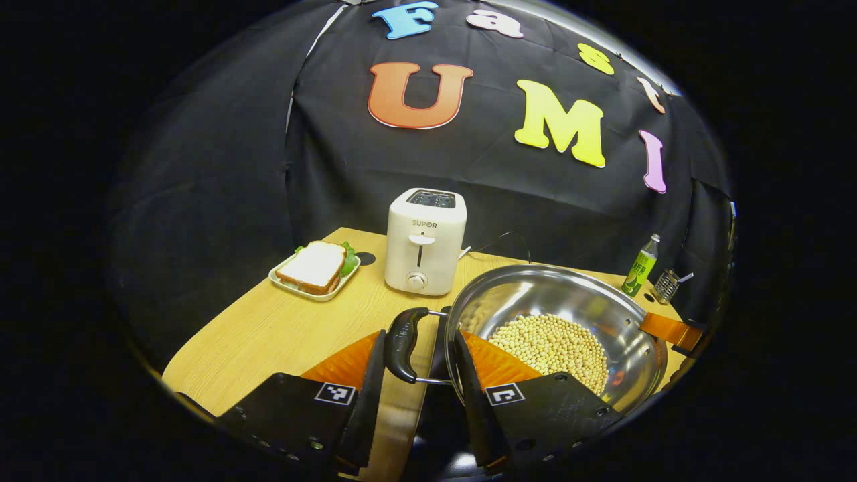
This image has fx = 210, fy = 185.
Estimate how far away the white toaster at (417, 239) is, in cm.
31.4
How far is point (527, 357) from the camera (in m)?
0.169
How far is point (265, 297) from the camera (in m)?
0.263
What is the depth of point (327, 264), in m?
0.331
